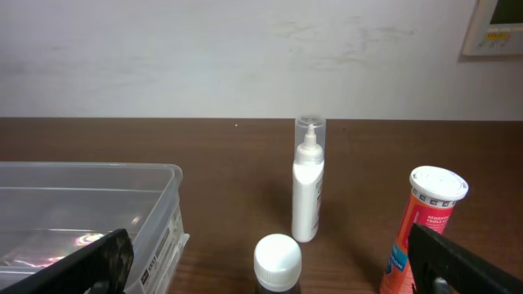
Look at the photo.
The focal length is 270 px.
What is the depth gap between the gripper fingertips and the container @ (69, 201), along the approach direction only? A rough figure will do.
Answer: 187 millimeters
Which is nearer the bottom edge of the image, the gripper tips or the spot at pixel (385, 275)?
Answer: the spot at pixel (385, 275)
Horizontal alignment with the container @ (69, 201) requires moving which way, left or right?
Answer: left
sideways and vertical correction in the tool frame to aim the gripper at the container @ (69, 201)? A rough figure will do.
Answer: left 229 millimeters / down 121 millimeters
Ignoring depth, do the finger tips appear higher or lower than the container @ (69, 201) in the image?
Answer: lower
